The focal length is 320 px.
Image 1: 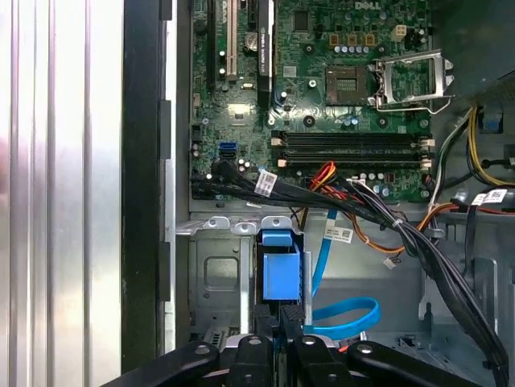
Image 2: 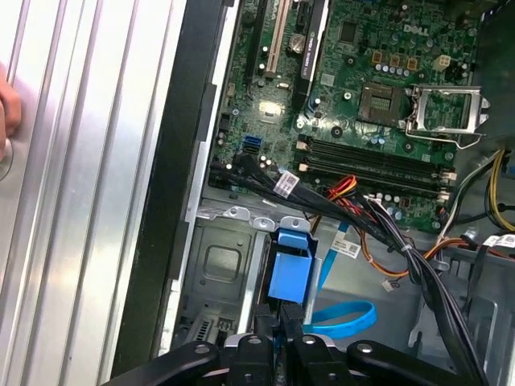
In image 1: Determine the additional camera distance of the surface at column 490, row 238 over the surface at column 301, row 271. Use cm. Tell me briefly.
Close to 5.1 cm.
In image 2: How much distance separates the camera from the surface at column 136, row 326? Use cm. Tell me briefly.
Estimated at 16.6 cm.
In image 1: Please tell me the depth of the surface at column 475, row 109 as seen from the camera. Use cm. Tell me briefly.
Estimated at 31.2 cm.
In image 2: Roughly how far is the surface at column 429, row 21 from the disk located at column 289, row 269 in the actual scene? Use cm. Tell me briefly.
I get 31.0 cm.
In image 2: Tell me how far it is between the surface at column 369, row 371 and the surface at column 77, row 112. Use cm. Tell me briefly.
Close to 36.5 cm.
